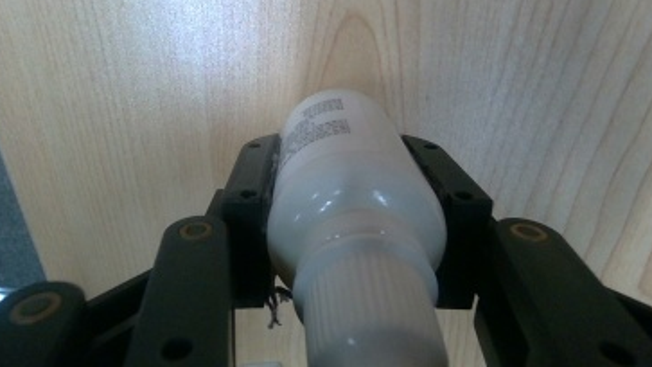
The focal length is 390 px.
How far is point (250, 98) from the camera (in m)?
0.13
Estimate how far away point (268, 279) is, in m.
0.08
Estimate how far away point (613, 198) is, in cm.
13.4
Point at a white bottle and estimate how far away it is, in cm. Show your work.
Pixel: (356, 222)
Edge pixels: (268, 230), (444, 227)
Size in the image = √((444 - 268)² + (230 - 227)²) = 176 px
True size ≈ 3.3 cm
Depth = focal length × true size / size in the image = 390 × 3.3 / 176 = 7.3 cm
